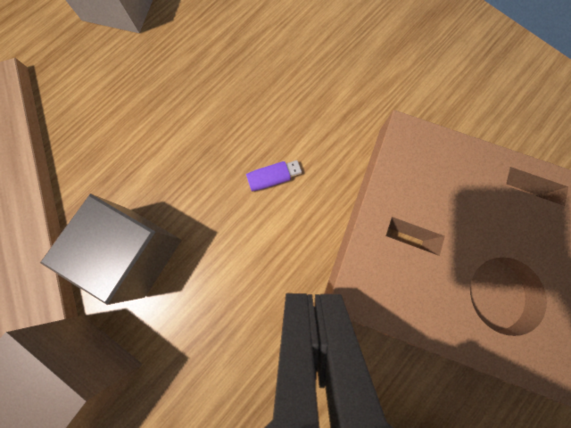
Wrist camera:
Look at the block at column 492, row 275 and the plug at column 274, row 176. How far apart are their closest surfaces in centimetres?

3.3 centimeters

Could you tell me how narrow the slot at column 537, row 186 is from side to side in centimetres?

1.0 centimeters

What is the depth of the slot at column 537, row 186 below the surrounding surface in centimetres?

1.7 centimeters

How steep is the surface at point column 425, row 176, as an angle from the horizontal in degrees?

0°

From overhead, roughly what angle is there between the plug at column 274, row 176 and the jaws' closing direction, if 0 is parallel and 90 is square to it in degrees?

20°

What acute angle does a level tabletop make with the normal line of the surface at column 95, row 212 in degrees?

90°

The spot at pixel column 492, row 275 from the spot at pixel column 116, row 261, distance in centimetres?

17.5 centimeters

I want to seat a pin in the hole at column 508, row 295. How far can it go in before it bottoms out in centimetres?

1.2 centimeters

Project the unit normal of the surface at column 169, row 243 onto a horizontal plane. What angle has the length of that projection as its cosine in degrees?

0°

